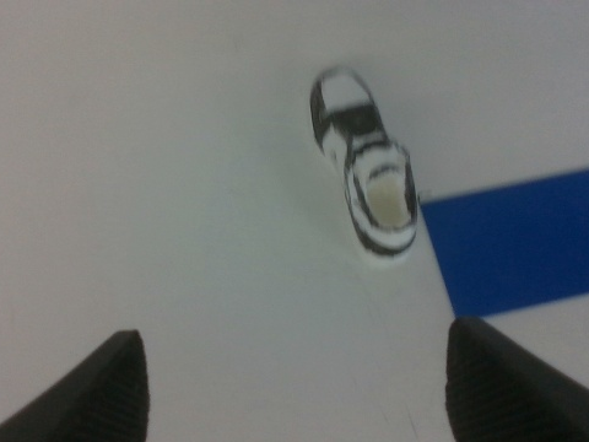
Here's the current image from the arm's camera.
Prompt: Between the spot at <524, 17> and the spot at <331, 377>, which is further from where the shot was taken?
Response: The spot at <524, 17>.

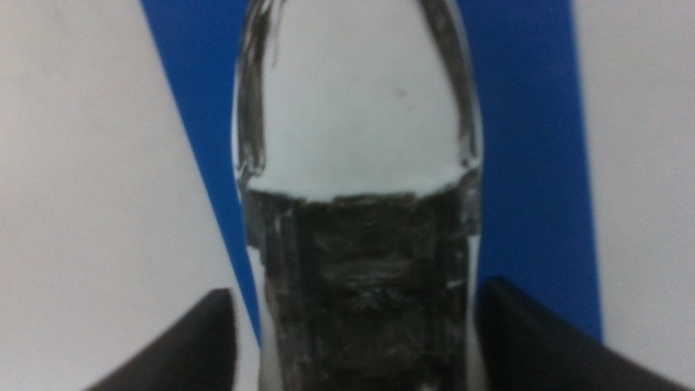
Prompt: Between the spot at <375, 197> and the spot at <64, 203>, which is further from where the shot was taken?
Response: The spot at <64, 203>.

